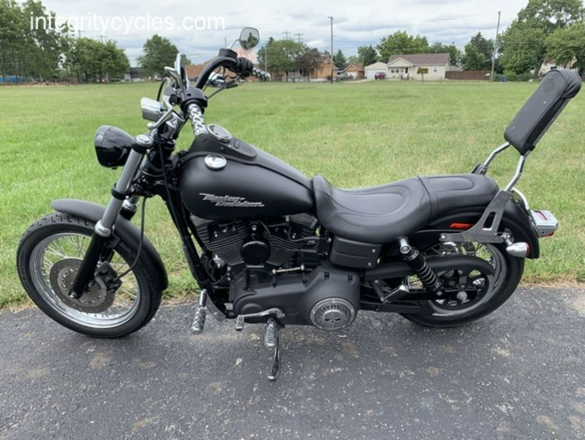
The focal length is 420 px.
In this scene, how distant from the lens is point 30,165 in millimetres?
6391

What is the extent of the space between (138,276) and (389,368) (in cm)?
144

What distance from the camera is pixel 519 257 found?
2.28 m

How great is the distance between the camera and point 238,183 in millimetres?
1881

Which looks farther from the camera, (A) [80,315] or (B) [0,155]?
(B) [0,155]

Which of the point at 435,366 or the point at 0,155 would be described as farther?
the point at 0,155

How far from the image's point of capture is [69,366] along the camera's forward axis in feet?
7.52

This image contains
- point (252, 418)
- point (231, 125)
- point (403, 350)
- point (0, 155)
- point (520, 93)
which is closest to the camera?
point (252, 418)

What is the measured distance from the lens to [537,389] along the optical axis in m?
2.12

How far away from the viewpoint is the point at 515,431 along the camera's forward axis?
6.23 feet

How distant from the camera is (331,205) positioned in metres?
2.02

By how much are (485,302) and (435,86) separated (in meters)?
35.3

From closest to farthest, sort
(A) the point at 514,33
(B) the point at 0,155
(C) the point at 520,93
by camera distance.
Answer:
(B) the point at 0,155, (C) the point at 520,93, (A) the point at 514,33

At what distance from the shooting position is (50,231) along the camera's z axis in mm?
2260

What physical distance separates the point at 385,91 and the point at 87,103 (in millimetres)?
16901

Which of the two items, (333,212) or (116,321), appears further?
(116,321)

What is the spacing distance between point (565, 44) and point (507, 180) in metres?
61.7

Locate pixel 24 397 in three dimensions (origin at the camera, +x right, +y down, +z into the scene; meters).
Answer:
(-1.32, 0.87, 2.09)

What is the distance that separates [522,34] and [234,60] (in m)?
76.1

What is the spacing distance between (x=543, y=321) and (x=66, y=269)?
2870mm

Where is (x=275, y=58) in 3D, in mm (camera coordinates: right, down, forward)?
(-2860, -27871, 73125)

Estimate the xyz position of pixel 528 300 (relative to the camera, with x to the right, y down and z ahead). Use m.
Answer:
(1.58, 0.54, 2.83)

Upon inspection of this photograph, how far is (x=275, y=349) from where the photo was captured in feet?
7.34
